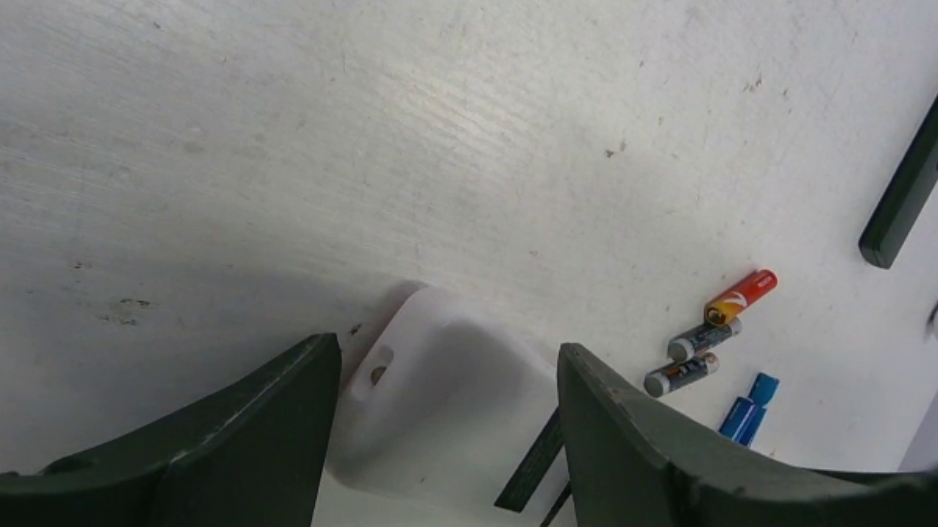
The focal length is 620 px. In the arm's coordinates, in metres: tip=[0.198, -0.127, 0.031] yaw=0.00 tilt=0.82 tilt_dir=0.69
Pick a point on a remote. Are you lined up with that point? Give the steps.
Remote: pixel (921, 167)
Spot straight below the gripper: (423, 339)
Error right in the picture ≈ 0.344 m
Error up in the picture ≈ -0.002 m
Picture right, in the arm's axes = (cos(yaw), sin(yaw)) = (cos(0.00), sin(0.00)) = (1.000, 0.000)
Picture up, in the arm's axes = (-sin(yaw), cos(yaw)) = (0.000, 1.000)
Move = error right × picture right + error up × picture up = 0.344 × (1.000, 0.000) + (-0.002) × (0.000, 1.000) = (0.344, -0.002) m
Target = tip + move = (0.198, -0.127) + (0.344, -0.002) = (0.542, -0.129) m
Length of the move = √(0.344² + (-0.002)²) = 0.344 m
Lined up (within 0.02 m)? 0.344 ≥ 0.02, so no
